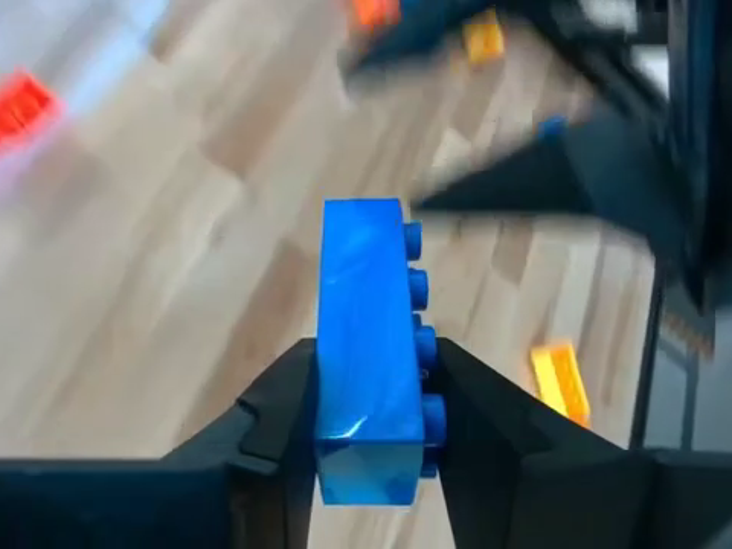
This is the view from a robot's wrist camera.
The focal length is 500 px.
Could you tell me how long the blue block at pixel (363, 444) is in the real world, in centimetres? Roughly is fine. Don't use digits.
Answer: seven centimetres
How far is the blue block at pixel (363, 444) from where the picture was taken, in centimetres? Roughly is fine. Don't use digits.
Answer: eight centimetres
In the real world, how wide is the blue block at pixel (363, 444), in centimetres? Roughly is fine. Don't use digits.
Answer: two centimetres
